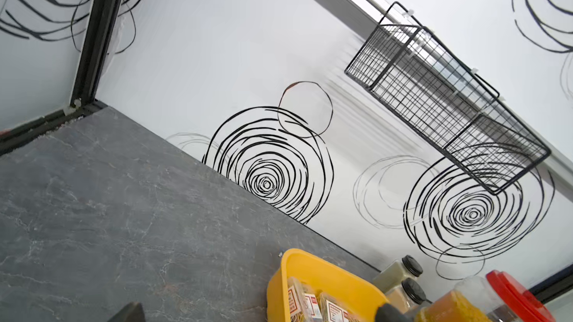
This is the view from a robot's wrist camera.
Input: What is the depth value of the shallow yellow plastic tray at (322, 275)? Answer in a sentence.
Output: The scene depth at the shallow yellow plastic tray is 44.2 centimetres.
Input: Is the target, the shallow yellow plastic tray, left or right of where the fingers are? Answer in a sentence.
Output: For alignment with the shallow yellow plastic tray, the direction of travel is right.
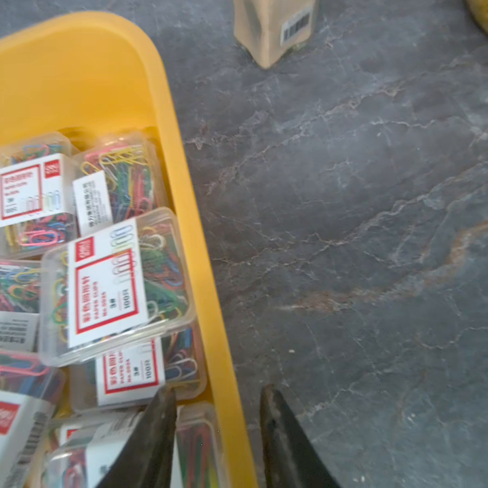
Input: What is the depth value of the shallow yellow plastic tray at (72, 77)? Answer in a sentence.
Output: The scene depth at the shallow yellow plastic tray is 15.0 centimetres.
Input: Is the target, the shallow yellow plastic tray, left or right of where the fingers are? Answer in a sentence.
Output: For alignment with the shallow yellow plastic tray, the direction of travel is left.
